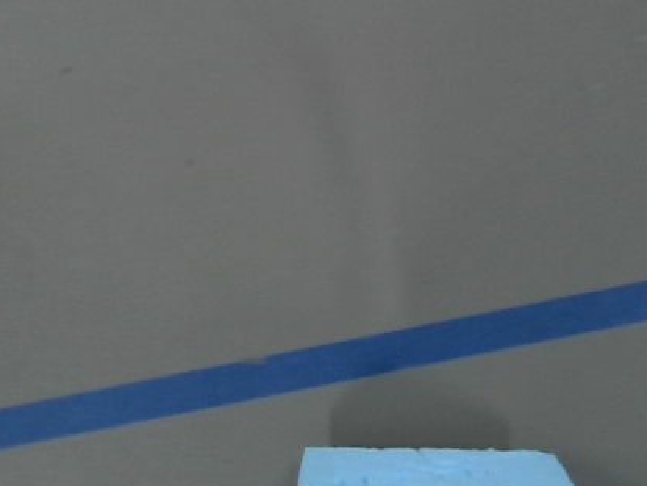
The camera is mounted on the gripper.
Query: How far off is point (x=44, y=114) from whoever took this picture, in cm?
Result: Its depth is about 18.4 cm.
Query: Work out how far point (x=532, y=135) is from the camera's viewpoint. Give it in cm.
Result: That's 18.1 cm.
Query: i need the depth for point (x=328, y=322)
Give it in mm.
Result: I'd estimate 186 mm.
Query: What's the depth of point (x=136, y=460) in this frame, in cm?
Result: 19.0 cm.
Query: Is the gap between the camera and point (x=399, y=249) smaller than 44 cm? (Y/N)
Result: Y
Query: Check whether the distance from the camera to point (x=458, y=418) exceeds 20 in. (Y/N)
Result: N
